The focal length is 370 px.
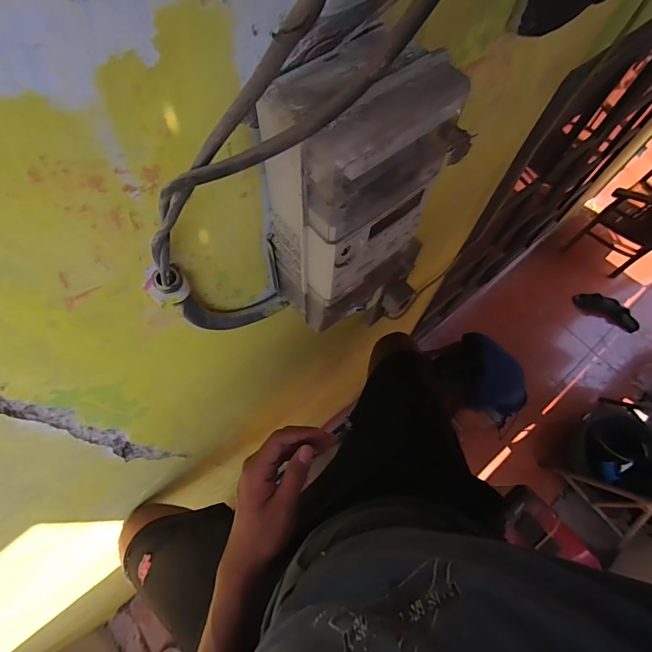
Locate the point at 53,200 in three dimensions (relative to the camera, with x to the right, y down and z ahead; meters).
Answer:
(-0.162, -0.074, 0.221)

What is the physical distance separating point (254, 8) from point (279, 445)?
13.51 inches

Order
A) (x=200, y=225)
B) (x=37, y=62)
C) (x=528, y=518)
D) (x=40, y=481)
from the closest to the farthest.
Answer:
(x=37, y=62), (x=200, y=225), (x=40, y=481), (x=528, y=518)

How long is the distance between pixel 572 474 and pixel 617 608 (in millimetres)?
2276

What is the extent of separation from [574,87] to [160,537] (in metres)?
1.05

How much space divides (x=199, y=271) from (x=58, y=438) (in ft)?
0.78

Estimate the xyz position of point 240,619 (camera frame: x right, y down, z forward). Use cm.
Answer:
(-7.7, 26.6, 33.6)

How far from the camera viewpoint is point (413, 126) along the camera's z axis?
0.24m

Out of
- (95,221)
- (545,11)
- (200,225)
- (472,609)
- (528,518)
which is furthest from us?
(528,518)

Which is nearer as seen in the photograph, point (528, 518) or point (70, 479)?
point (70, 479)

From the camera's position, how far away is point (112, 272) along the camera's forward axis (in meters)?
0.29

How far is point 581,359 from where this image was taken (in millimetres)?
2463

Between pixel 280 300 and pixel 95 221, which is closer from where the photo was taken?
pixel 95 221

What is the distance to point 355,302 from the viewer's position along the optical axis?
1.556ft

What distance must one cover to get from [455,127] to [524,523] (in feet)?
4.89

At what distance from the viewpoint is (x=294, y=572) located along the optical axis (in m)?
0.42

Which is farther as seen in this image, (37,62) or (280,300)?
(280,300)

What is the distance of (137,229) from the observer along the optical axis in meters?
0.27

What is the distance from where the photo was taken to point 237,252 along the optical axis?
375 mm

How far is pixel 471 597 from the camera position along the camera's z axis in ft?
0.74

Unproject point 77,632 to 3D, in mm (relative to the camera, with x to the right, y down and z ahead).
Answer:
(-937, 1155, 1400)

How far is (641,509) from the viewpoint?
169.4 centimetres

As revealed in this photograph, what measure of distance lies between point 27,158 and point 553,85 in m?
0.76
